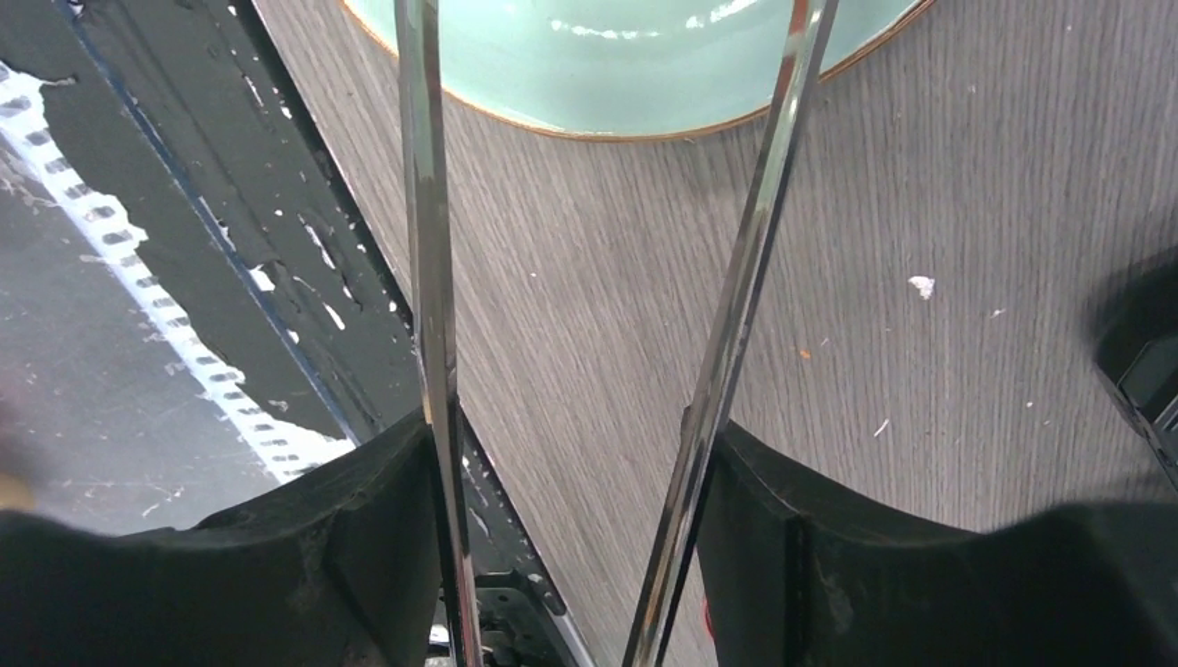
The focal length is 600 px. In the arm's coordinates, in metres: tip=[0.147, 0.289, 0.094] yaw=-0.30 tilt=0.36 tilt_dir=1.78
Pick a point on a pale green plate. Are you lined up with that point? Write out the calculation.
Pale green plate: at (607, 70)
Where the gripper would land: (614, 266)
Gap right in the picture: about -0.002 m
Gap up in the picture: about 0.070 m
Picture right, in the arm's axes = (cos(yaw), sin(yaw)) = (cos(-0.30), sin(-0.30)) = (0.955, -0.296)
Picture up, in the arm's axes = (-sin(yaw), cos(yaw)) = (0.296, 0.955)
Move = gap right * picture right + gap up * picture up = -0.002 * (0.955, -0.296) + 0.070 * (0.296, 0.955) = (0.019, 0.067) m
Target = tip + move = (0.147, 0.289) + (0.019, 0.067) = (0.166, 0.356) m
Distance to move = sqrt(0.019^2 + 0.067^2) = 0.070 m
Lined up (within 0.02 m)? 0.070 >= 0.02, so no
